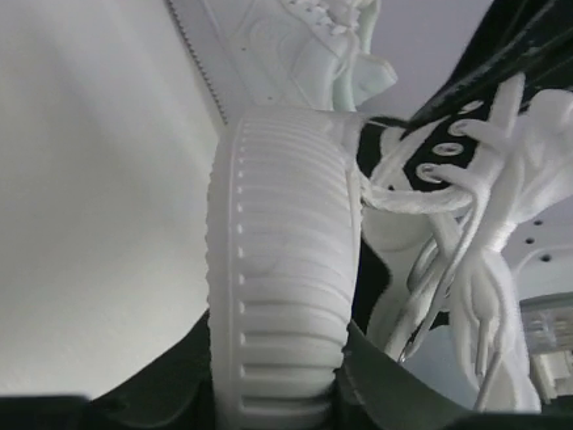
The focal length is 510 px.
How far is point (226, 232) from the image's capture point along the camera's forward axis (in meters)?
0.084

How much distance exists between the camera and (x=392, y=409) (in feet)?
0.227

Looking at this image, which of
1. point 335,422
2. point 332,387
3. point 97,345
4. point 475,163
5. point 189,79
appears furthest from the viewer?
point 189,79

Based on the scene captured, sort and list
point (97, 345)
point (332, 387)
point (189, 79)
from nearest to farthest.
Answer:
point (332, 387) < point (97, 345) < point (189, 79)

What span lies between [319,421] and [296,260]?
0.084ft

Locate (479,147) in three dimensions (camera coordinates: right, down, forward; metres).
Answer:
(0.059, -0.021, 0.160)

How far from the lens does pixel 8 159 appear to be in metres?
0.254

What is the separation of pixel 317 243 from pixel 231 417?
0.031 metres

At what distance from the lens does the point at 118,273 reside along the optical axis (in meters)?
0.294

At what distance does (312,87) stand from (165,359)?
332 mm

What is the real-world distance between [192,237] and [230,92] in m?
0.130

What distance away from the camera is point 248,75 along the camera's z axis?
0.407m

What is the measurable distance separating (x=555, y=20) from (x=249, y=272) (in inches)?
5.86

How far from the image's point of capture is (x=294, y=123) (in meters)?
0.101

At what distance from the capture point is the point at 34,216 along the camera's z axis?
258 millimetres

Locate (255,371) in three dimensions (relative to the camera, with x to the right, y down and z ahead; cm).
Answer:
(-0.5, 2.4, 7.7)

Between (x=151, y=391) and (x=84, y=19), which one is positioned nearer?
(x=151, y=391)

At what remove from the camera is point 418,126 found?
18.7 centimetres

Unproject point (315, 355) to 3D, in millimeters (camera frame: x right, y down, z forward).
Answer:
(5, 23, 81)

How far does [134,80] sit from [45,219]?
12.9 cm

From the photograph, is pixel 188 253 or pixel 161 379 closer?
pixel 161 379

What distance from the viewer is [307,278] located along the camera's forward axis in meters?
0.083
